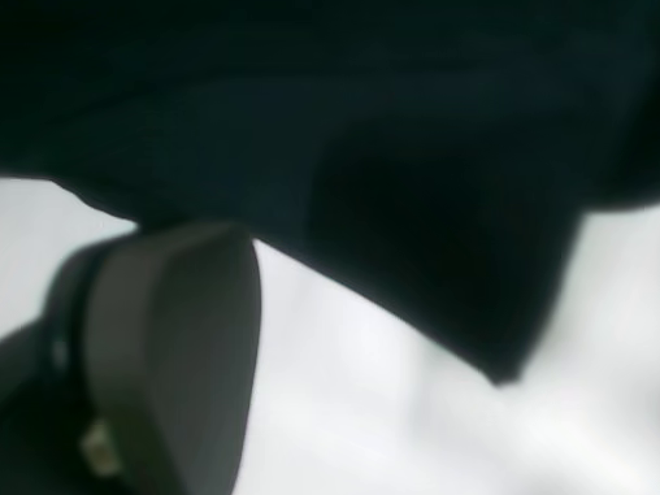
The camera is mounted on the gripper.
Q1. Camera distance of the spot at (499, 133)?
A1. 182 millimetres.

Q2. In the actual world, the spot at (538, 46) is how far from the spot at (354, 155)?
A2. 62 millimetres.

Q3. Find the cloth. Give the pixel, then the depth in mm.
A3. (426, 37), 196 millimetres

